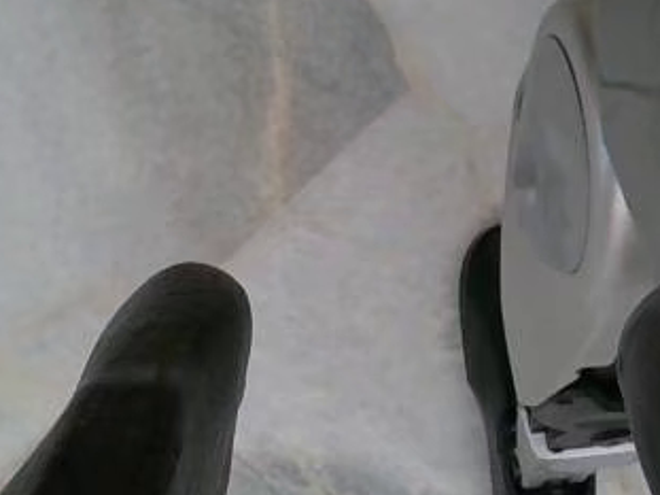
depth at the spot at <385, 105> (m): 0.556
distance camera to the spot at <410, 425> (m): 0.549
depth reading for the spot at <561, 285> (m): 0.230
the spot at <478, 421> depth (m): 0.547
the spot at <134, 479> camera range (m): 0.063
